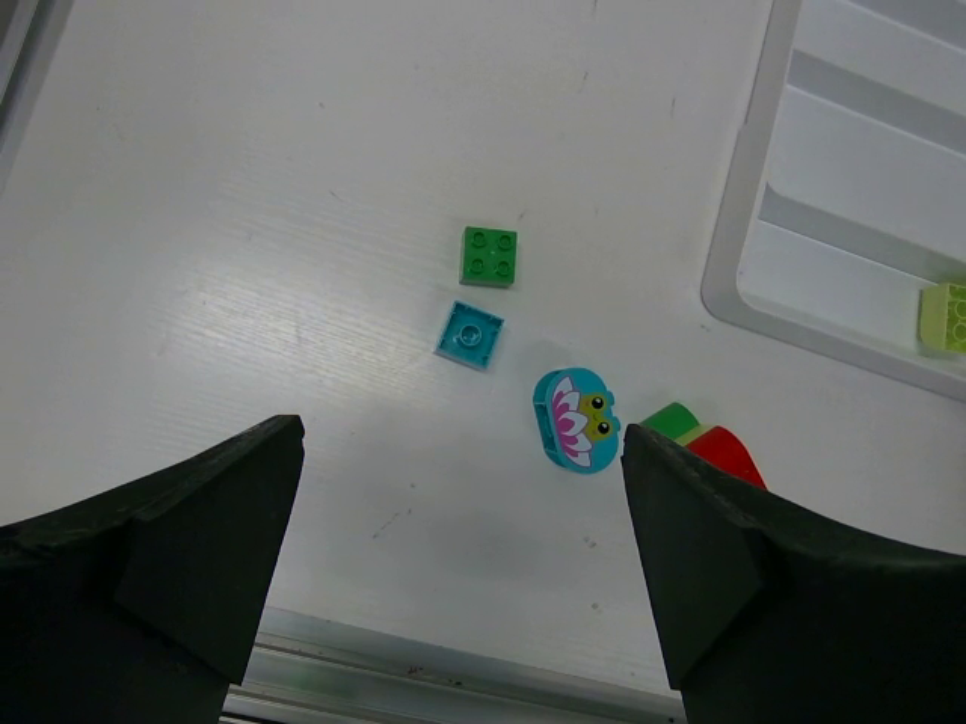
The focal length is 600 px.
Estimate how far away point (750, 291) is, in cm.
39.9
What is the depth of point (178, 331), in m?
0.340
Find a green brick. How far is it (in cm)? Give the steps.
Pixel: (488, 264)
Opposite edges: (486, 284), (491, 230)
Span in the image = √((491 - 486)² + (284 - 230)²) = 54 px
True span ≈ 3.3 cm
Depth = focal length × true span / span in the image = 600 × 3.3 / 54 = 36.7 cm
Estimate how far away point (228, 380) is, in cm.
34.3
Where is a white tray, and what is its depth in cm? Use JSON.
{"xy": [842, 214], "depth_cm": 38.2}
